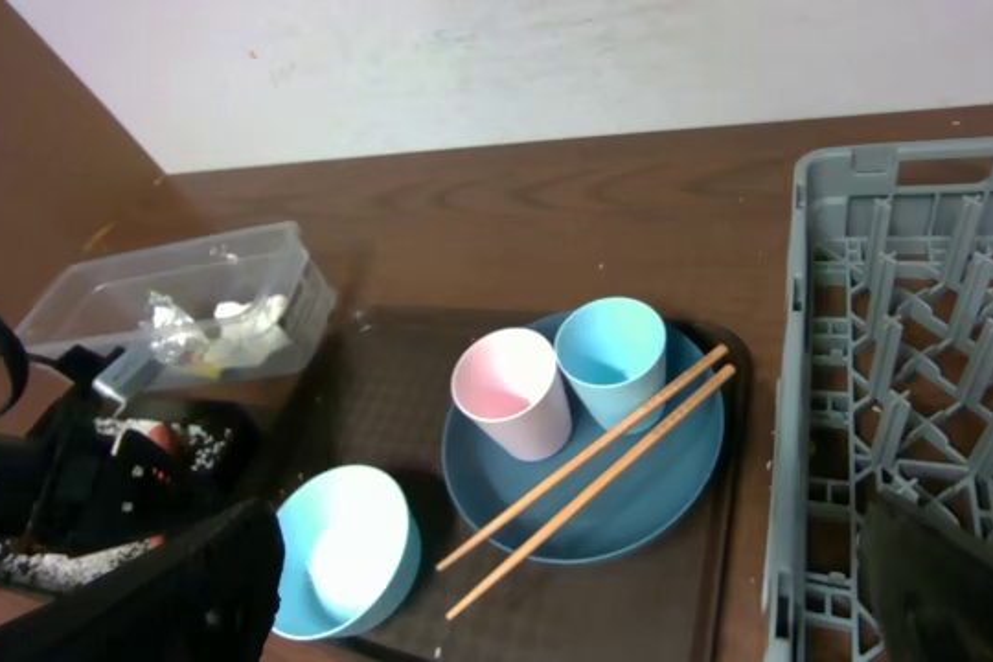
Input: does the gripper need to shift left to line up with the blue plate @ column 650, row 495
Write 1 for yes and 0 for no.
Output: 0
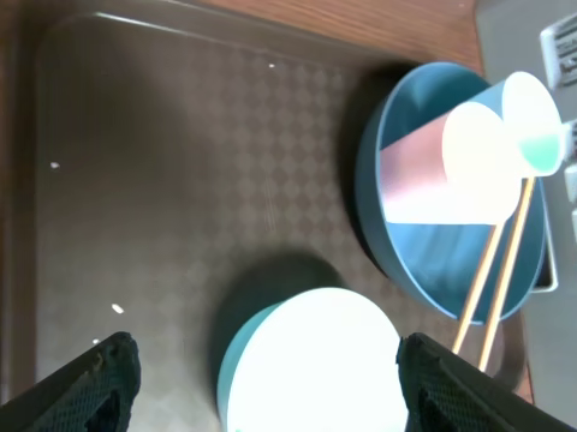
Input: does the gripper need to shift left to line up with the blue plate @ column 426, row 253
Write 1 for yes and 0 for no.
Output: 0
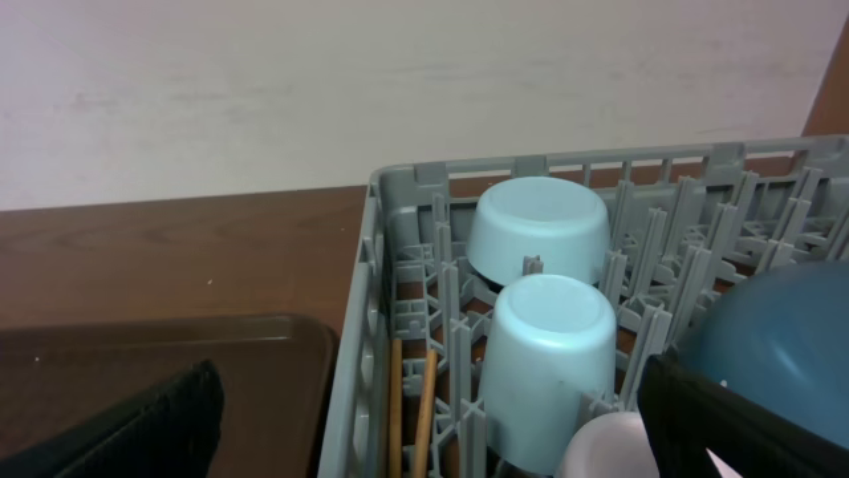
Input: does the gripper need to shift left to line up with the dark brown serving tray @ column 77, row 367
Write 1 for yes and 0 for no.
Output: 1
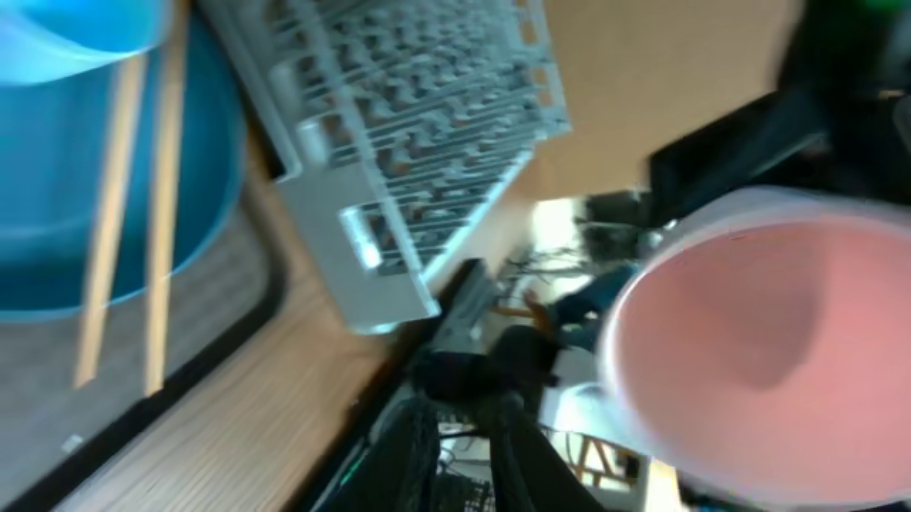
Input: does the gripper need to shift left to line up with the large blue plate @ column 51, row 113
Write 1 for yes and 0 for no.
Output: 1
